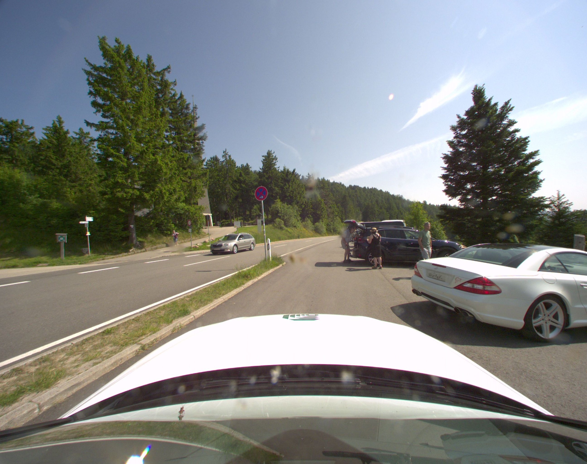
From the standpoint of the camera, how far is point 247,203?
68.1 meters

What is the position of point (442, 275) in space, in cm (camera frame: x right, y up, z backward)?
(242, -74, -367)

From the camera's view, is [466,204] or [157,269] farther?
[466,204]

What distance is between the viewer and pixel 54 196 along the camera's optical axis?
22975 mm

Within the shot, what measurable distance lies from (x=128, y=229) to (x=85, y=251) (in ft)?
11.7

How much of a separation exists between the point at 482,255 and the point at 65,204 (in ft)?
110

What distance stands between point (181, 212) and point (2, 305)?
23.5 meters

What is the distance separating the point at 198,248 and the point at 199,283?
52.8 feet

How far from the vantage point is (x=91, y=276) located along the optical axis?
27.6ft

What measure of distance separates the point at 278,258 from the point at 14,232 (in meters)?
23.4

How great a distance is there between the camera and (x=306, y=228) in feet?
220

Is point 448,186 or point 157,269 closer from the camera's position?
point 157,269

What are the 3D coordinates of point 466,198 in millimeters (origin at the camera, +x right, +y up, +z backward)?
(11358, 2152, -14791)

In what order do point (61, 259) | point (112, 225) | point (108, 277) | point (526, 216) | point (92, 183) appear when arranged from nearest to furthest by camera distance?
1. point (108, 277)
2. point (526, 216)
3. point (61, 259)
4. point (112, 225)
5. point (92, 183)

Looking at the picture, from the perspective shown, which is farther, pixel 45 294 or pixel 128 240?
pixel 128 240

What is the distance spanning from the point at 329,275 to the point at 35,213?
89.0 feet

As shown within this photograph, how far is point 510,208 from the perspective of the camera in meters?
13.2

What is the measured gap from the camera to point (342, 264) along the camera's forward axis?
9.42 m

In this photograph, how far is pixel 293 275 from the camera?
7.42m

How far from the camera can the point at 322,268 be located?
28.2ft

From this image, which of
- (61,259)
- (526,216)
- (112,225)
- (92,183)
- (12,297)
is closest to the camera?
(12,297)

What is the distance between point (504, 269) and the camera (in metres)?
3.24

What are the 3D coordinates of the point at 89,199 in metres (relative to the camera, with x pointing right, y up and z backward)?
(-22.36, 3.37, -23.60)
